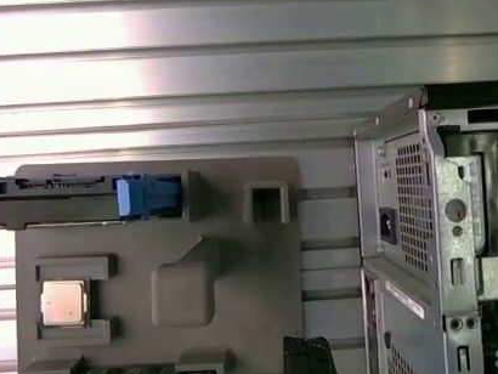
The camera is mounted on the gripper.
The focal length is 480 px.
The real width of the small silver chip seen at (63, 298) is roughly 3 centimeters.
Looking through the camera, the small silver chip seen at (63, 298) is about 35 centimeters away.
